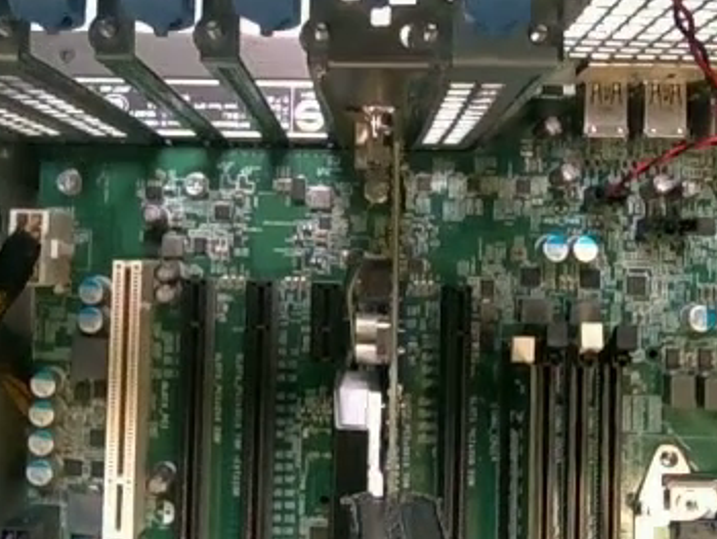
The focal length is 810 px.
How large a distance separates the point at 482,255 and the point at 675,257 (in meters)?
0.061

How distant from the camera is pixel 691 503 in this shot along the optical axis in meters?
0.256

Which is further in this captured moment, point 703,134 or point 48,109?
point 703,134

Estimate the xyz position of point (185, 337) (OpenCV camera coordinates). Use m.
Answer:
(-0.055, 0.021, 0.258)

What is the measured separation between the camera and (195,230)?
0.260 metres

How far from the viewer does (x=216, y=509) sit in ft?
0.852

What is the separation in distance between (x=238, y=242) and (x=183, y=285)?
0.073 feet

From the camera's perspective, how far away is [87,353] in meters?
0.256

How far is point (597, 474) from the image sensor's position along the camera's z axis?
258 mm

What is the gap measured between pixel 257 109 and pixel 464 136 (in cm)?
6.1

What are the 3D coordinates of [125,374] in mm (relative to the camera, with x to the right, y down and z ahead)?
(-72, 32, 248)

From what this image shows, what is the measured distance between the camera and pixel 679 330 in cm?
25.9

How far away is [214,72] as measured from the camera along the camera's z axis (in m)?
0.163

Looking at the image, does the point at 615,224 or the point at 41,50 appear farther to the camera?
the point at 615,224

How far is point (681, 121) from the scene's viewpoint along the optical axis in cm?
24.4

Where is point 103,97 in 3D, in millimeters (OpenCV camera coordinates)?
(-63, -42, 194)

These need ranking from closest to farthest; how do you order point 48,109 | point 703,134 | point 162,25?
1. point 162,25
2. point 48,109
3. point 703,134

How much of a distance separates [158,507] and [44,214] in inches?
3.92

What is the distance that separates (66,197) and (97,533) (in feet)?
0.353

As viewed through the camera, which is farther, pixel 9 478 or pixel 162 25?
pixel 9 478

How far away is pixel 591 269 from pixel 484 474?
0.073m

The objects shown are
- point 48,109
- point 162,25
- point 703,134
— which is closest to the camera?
point 162,25

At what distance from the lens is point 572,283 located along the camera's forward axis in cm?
26.0
